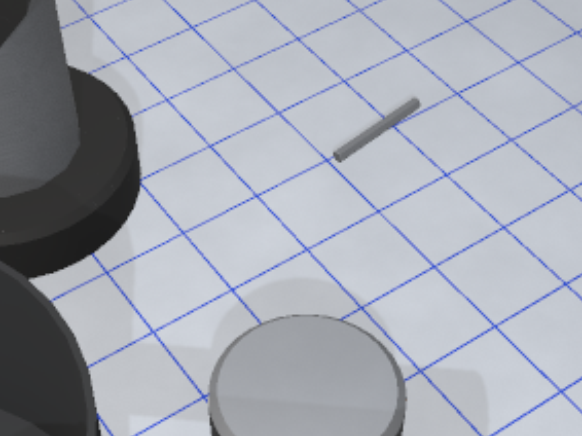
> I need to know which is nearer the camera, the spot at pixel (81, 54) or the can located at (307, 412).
The can located at (307, 412) is nearer.
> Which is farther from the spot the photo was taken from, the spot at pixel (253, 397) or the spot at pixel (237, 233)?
The spot at pixel (237, 233) is more distant.
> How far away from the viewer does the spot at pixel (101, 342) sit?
55.2 cm.
